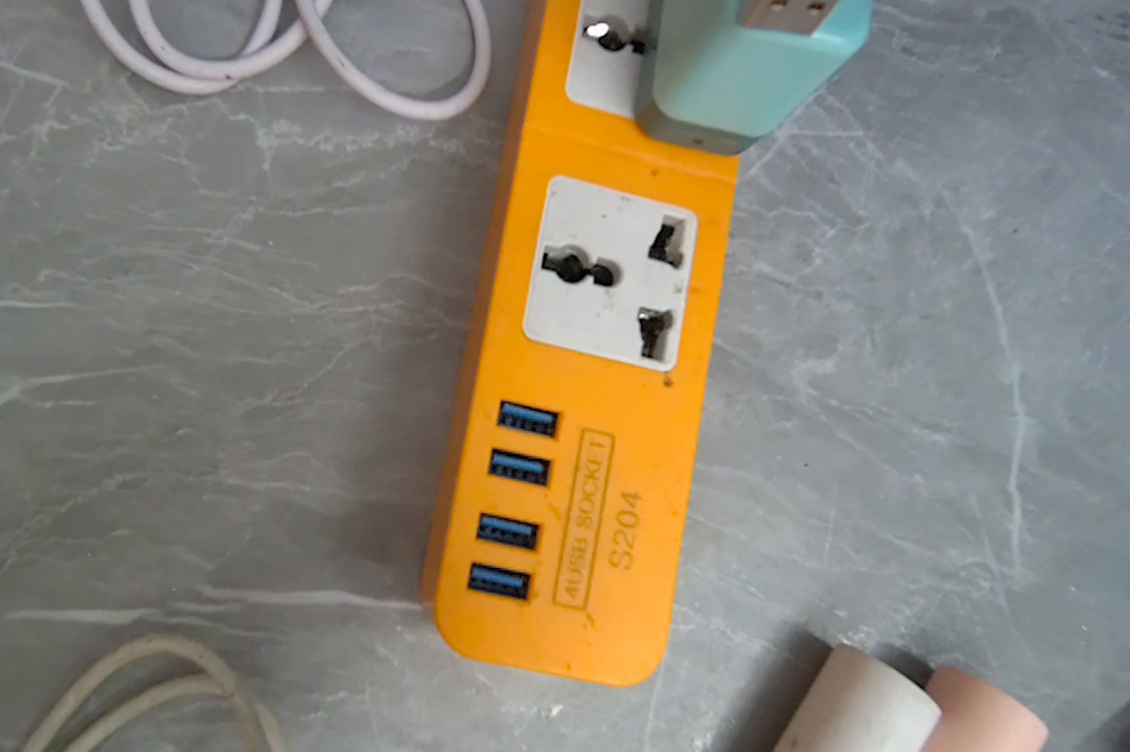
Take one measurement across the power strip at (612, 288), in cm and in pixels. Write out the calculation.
Physical size ≈ 5.0 cm
Endpoints: (483, 264), (717, 308)
Apparent size = √((717 - 483)² + (308 - 264)²) = 238 px
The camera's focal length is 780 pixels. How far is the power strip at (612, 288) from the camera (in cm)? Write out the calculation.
Depth = focal length · physical size / apparent size = 780 · 5.0 / 238 = 16.4 cm
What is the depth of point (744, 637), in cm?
19.3
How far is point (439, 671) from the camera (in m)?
0.182
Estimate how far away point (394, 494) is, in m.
0.184
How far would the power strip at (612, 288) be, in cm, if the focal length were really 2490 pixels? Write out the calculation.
Depth = focal length · physical size / apparent size = 2490 · 5.0 / 238 = 52.3 cm
